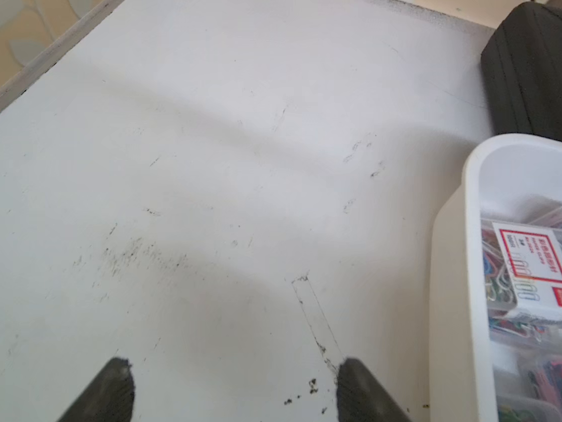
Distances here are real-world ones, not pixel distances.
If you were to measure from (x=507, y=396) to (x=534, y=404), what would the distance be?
0.012 metres

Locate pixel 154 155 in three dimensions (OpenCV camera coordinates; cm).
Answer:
(-10.6, -4.3, 26.5)

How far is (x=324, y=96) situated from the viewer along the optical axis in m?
0.331

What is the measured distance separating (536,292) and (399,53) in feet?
0.891

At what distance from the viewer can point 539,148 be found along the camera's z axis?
0.234 meters

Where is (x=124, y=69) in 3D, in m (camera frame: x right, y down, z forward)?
(-0.156, -0.131, 0.306)

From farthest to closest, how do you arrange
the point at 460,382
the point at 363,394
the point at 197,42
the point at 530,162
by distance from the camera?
the point at 197,42
the point at 530,162
the point at 460,382
the point at 363,394

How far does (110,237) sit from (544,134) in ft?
1.077

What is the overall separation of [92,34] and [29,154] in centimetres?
15.5

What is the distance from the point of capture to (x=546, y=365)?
220 mm

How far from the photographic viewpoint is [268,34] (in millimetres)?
366

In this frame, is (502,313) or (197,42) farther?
(197,42)

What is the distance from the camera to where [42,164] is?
0.797ft

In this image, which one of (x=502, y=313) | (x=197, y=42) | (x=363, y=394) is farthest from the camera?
(x=197, y=42)

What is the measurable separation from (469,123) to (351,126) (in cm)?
11.6

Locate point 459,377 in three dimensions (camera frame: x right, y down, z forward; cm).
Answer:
(8.0, 7.1, 17.3)

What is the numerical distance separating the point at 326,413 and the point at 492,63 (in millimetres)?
347

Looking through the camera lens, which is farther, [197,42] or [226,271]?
[197,42]

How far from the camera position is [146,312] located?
0.687 feet

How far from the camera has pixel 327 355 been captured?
22.0 cm

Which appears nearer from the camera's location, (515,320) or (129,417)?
(129,417)

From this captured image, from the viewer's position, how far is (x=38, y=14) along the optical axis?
326 mm

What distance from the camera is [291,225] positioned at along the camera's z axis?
25.8cm
